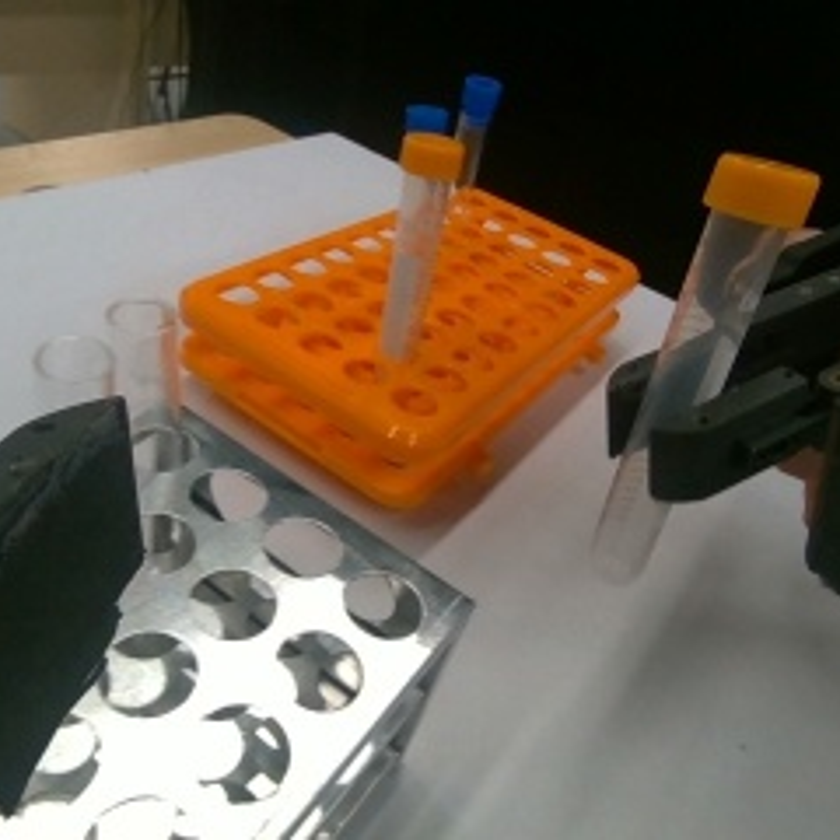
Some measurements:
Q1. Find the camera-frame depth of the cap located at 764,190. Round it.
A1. 15cm

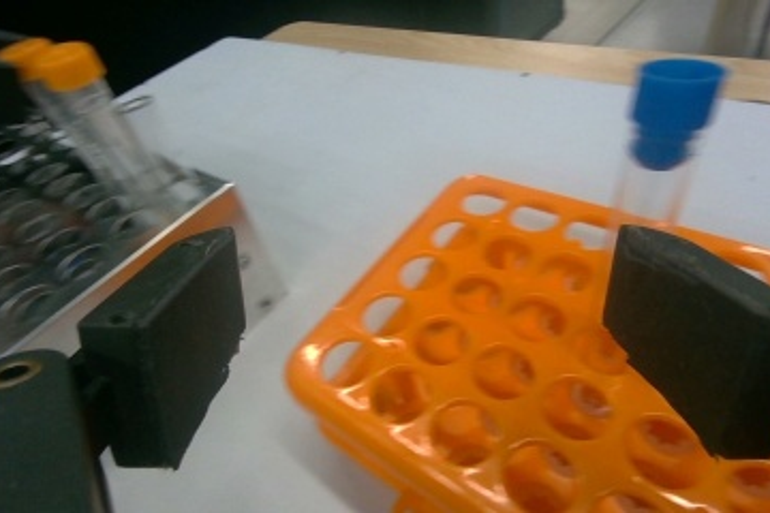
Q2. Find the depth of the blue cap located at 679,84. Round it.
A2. 9cm

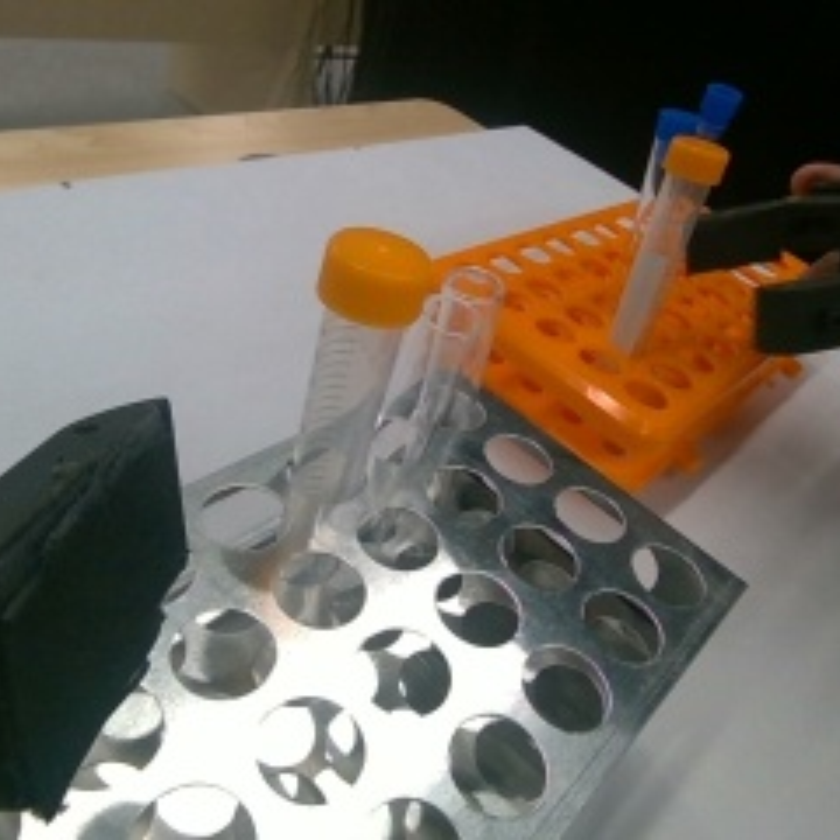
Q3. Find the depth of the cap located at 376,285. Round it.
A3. 14cm

